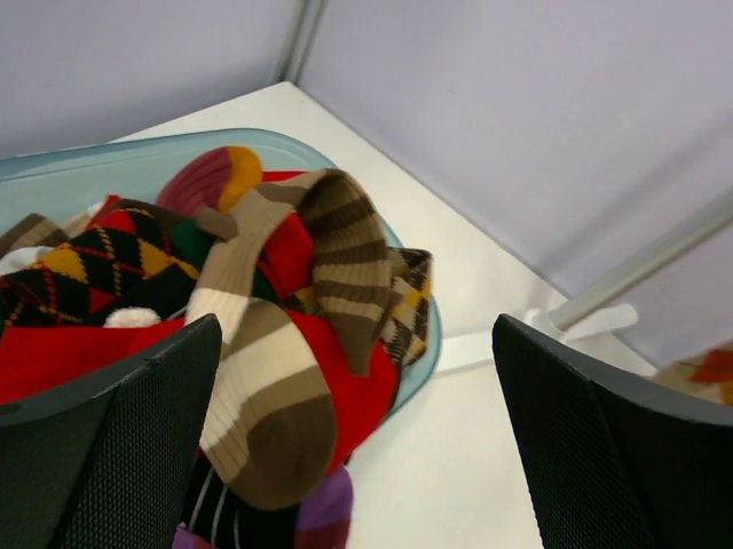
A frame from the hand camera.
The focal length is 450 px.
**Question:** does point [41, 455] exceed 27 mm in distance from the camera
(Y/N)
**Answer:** Y

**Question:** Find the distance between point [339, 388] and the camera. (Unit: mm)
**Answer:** 232

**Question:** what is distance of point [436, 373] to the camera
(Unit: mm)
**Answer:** 396

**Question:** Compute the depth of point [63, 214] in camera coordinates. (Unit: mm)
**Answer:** 283

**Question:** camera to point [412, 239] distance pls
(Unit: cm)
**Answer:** 51.5

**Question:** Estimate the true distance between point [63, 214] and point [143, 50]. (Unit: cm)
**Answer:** 22.1

